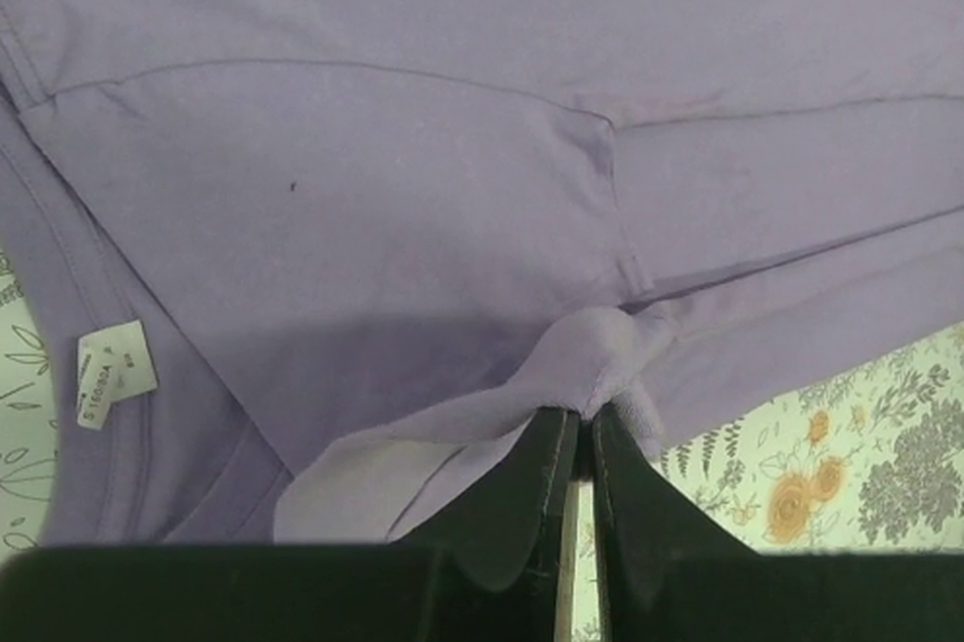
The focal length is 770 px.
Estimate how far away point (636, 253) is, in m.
0.389
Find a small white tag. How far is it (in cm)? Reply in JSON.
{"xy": [117, 366], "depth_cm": 25.2}
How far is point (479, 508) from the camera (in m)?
0.089
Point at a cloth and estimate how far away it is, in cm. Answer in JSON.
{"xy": [411, 187], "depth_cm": 31.1}
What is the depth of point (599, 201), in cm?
37.1
